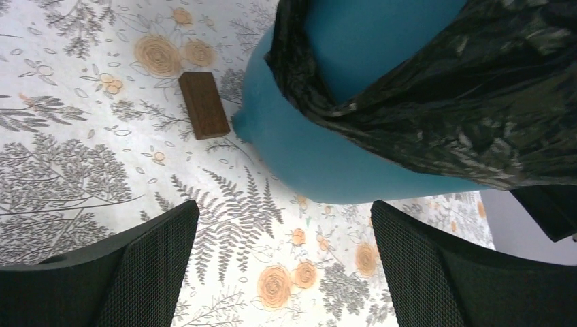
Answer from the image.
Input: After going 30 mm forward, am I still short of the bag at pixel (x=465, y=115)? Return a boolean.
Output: false
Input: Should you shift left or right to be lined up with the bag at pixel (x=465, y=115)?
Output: Right for the bag at pixel (x=465, y=115).
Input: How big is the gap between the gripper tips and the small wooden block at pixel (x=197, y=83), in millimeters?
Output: Around 167 mm, I'd say.
